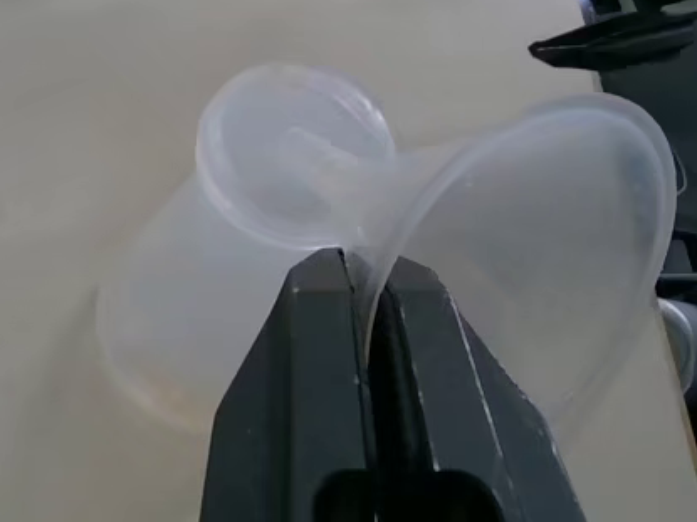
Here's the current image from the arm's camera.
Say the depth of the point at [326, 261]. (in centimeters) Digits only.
8.6

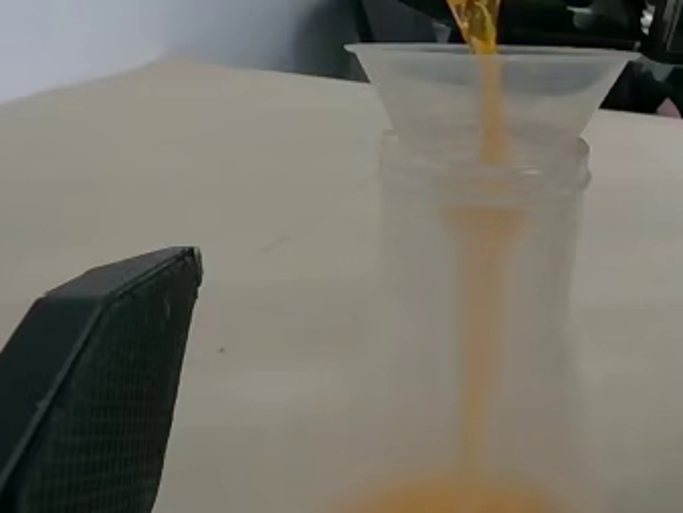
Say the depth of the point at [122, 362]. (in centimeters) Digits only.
7.7

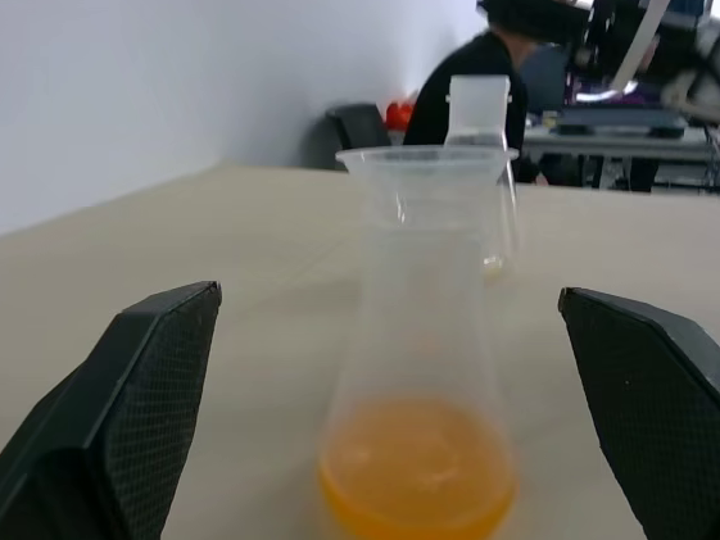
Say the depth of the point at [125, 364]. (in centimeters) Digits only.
6.4

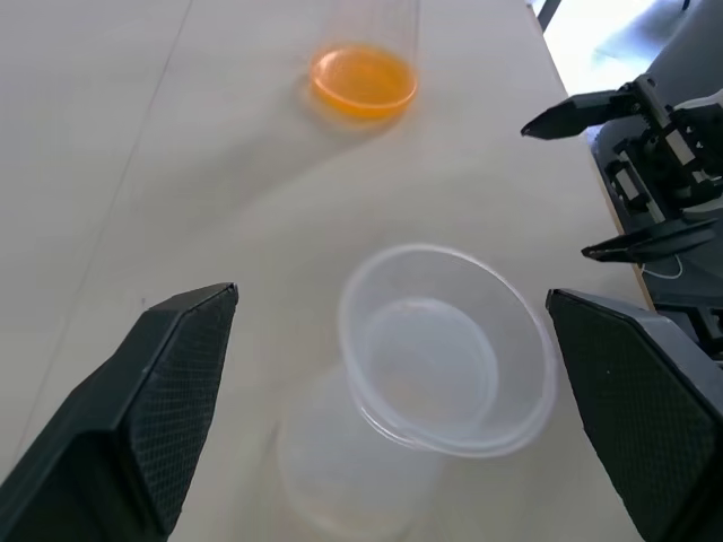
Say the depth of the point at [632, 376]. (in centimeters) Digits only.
7.1

